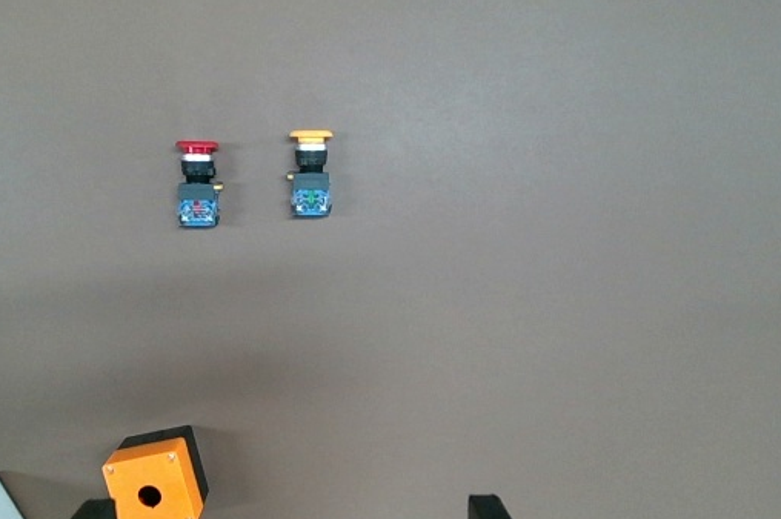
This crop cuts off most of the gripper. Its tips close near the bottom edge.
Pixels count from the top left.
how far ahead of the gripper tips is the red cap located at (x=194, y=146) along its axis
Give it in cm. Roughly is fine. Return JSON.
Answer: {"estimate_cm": 38}
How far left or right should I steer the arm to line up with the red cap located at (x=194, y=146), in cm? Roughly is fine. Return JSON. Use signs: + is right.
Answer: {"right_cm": -11}
